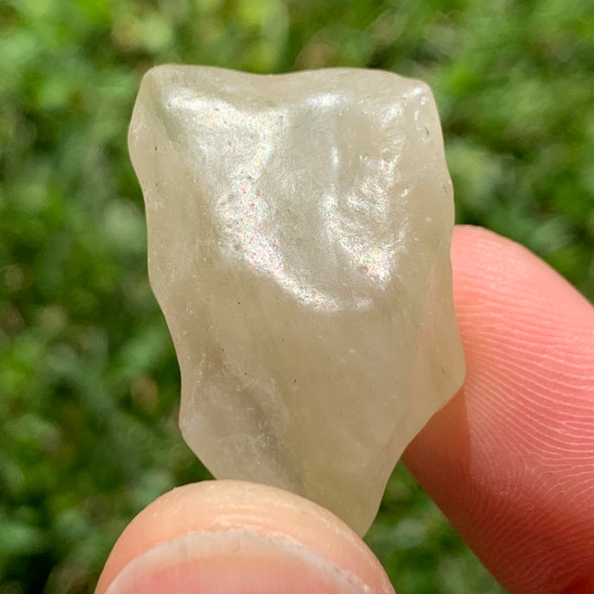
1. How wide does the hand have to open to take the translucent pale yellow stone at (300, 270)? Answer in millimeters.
18
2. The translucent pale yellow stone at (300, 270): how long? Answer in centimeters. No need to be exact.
3
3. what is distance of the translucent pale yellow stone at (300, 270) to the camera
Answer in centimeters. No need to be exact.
6
